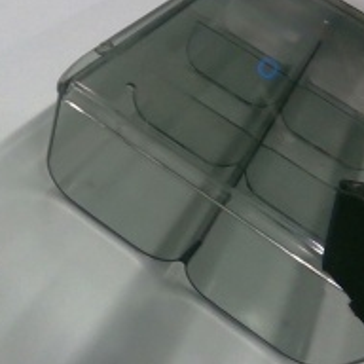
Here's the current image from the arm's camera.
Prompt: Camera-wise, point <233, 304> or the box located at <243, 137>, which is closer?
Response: Point <233, 304>.

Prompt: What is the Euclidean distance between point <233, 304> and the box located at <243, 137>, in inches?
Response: Approximately 3.6 in.

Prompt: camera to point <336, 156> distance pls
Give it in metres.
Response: Approximately 0.231 m.

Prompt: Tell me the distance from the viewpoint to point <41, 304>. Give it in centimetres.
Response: Approximately 12.6 cm.

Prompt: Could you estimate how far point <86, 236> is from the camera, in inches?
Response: Approximately 5.8 in.

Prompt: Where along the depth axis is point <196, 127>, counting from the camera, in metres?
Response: Approximately 0.204 m.

